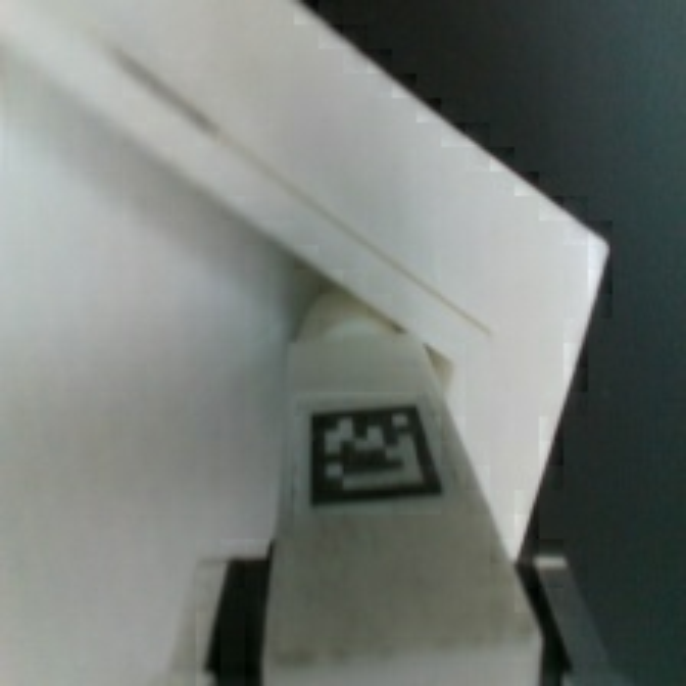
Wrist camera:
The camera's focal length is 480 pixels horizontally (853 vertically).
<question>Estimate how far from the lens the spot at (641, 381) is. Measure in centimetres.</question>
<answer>14.4cm</answer>
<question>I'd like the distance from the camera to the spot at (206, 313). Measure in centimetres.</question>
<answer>14.0cm</answer>
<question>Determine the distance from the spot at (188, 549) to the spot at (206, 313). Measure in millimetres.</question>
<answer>43mm</answer>
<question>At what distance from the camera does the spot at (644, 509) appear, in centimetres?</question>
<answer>15.0cm</answer>
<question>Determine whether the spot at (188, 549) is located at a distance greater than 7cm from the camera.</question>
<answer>yes</answer>
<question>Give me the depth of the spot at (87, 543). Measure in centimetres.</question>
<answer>15.1cm</answer>
